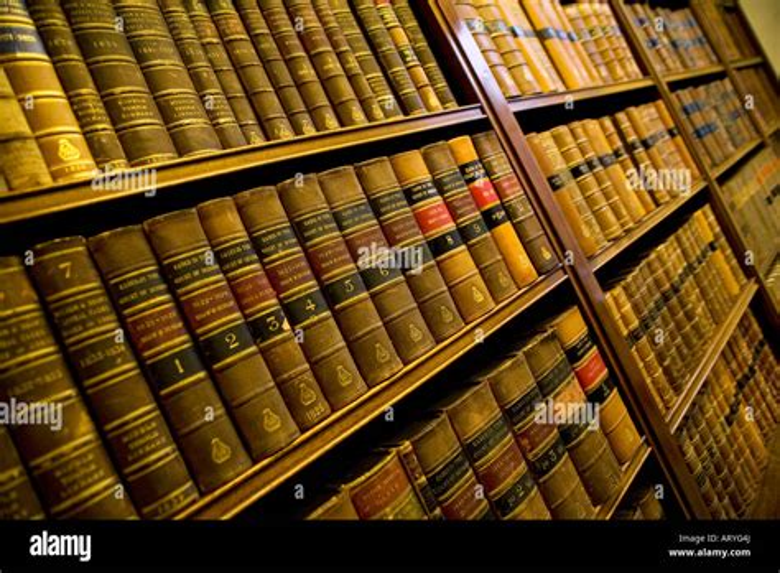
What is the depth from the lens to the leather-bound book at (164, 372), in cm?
61.3
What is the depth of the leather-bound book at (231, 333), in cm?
65.3
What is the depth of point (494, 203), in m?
1.050
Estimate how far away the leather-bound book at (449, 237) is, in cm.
93.7
